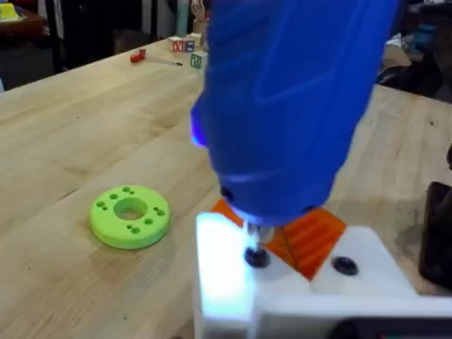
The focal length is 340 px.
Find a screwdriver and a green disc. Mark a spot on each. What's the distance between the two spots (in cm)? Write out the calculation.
Screwdriver: pixel (139, 56), depth ≈ 83.9 cm
Green disc: pixel (131, 208), depth ≈ 40.5 cm
Difference across the image ≈ 33.0 cm
Depth difference = 83.9 - 40.5 = 43.4 cm
Straight-line distance = sqrt(difference across the image^2 + depth difference^2) = sqrt(33.0^2 + 43.4^2) = 54.5 cm
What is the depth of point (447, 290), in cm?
35.4
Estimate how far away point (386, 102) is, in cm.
75.1
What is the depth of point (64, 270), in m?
0.336
